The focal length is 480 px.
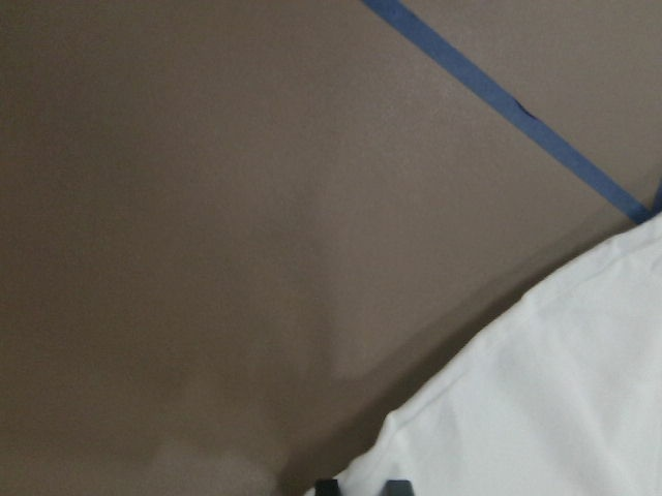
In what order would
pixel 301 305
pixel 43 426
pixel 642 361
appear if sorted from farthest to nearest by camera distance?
pixel 642 361
pixel 301 305
pixel 43 426

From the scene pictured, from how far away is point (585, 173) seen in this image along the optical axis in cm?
21.8

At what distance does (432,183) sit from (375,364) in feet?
0.235

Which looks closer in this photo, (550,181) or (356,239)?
(356,239)

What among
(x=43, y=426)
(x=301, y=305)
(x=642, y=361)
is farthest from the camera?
(x=642, y=361)

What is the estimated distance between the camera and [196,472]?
15.1 cm

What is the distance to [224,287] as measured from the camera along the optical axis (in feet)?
0.508

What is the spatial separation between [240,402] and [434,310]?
0.080 meters

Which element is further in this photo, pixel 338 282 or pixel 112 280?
pixel 338 282

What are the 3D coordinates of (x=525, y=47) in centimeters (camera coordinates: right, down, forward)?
(8.3, -8.7, 20.5)

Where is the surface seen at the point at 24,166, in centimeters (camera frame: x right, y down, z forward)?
(-8.5, -2.3, 13.3)

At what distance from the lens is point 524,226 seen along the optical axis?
20.3cm

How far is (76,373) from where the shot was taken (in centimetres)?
13.8

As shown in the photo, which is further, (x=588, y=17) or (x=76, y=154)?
(x=588, y=17)

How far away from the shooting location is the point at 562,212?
0.212 m

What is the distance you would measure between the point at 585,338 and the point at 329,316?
0.411ft

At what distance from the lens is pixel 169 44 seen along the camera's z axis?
0.483 feet

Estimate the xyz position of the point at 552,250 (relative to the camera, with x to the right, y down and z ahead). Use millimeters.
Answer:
(96, 0, 210)

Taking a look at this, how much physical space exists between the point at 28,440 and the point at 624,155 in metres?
0.263

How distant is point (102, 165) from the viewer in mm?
140

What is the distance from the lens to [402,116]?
0.590ft

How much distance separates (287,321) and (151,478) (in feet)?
0.206
